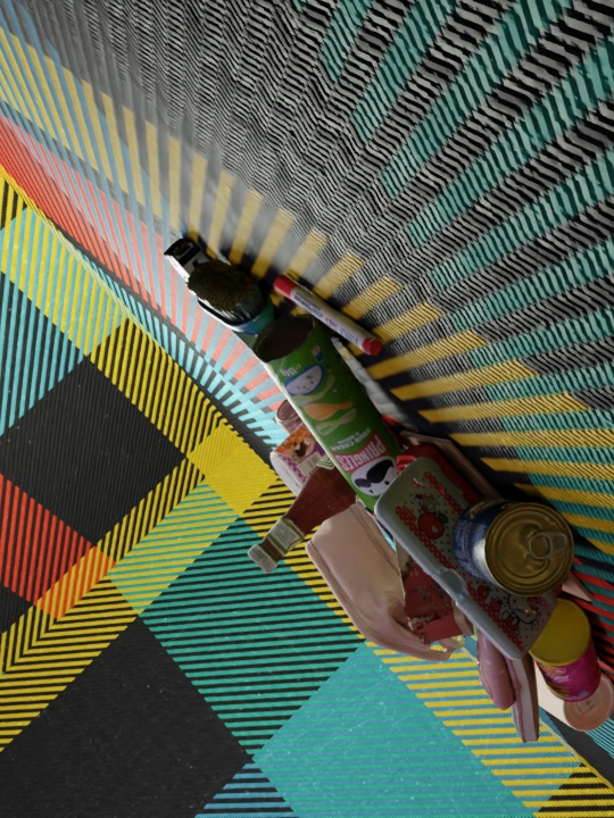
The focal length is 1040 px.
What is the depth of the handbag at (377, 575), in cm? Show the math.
Edges: (337, 514), (440, 660)
Physical span across the view: about 22.6 cm
Span in pixels = sqrt((440 - 337)^2 + (660 - 514)^2) = 179 px
Depth = focal length * physical span / span in pixels = 1040 * 22.6 / 179 = 131.3 cm
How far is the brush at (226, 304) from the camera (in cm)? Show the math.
Edges: (195, 267), (269, 323)
Physical span across the view: about 9.9 cm
Span in pixels = sqrt((269 - 195)^2 + (323 - 267)^2) = 93 px
Depth = focal length * physical span / span in pixels = 1040 * 9.9 / 93 = 110.7 cm
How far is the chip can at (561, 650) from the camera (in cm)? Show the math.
Edges: (550, 615), (594, 693)
Physical span across the view: about 10.0 cm
Span in pixels = sqrt((594 - 550)^2 + (693 - 615)^2) = 90 px
Depth = focal length * physical span / span in pixels = 1040 * 10.0 / 90 = 115.6 cm
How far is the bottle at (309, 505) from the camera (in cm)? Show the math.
Edges: (340, 468), (267, 572)
Physical span across the view: about 13.8 cm
Span in pixels = sqrt((340 - 267)^2 + (572 - 468)^2) = 127 px
Depth = focal length * physical span / span in pixels = 1040 * 13.8 / 127 = 113.0 cm
